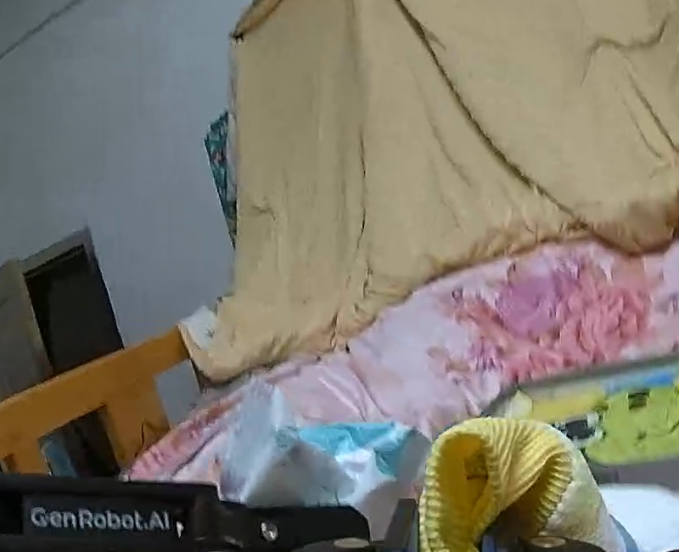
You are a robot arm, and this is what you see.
**Depth check: is the yellow ribbed sock at column 493, row 487 in front of point column 619, row 85 from the camera's point of view?**
yes

**How far does the camera sit from point column 156, row 465? I need it in cm. Digits only.**
57.2

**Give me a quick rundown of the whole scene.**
Looks like a bedroom, tilted in frame, with pink floral bedding and a large tan cloth draped behind it. A yellow ribbed knit item is up close at the bottom, next to a crumpled white and light blue piece of material and black gripper hardware labelled GenRobot.AI. There's a wooden rail on the left, with a pale wall and a dark opening beyond it.

**Would you say point column 406, row 303 lies more than 40 cm from where the camera is?**
yes

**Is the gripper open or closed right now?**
Can't tell, jaws mostly out of view

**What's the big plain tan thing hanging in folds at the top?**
A draped cloth or blanket

